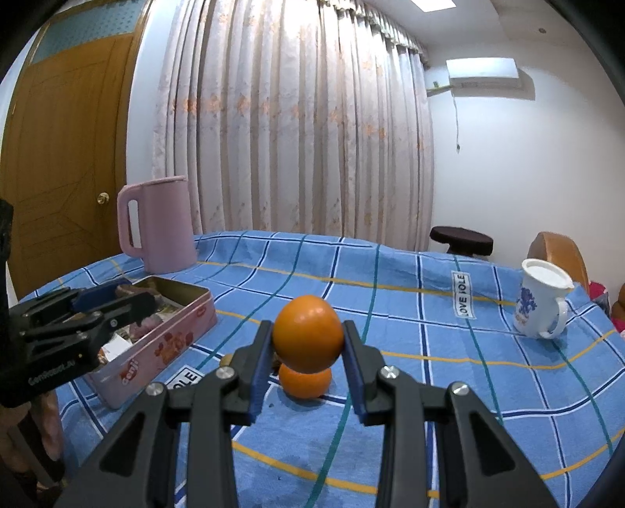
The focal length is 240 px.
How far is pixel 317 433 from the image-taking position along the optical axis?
15.6 centimetres

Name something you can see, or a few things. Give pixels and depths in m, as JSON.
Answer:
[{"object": "tin", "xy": [164, 340], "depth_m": 0.217}, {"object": "orange", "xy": [308, 339], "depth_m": 0.099}]

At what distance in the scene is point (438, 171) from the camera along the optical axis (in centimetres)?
212.8

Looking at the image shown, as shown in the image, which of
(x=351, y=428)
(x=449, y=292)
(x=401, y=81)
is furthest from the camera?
(x=401, y=81)

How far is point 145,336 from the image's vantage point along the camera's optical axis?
19.3 centimetres

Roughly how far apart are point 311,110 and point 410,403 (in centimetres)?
154.3

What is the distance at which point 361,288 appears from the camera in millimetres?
395

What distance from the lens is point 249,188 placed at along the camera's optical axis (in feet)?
3.80

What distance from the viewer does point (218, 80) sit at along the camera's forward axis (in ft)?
2.86

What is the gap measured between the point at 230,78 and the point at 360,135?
98.1cm

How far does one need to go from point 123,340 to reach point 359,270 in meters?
0.39

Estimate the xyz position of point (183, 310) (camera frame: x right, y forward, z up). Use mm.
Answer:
(-140, 248, -49)

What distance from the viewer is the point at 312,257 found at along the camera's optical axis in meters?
0.46

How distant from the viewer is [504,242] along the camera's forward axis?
1755 mm

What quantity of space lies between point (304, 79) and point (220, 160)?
30.40 inches

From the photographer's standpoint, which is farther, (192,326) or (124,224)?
(124,224)

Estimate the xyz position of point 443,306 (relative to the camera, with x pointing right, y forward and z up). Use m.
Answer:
(0.217, 0.329, -0.062)

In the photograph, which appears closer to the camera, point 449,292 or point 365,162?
point 449,292
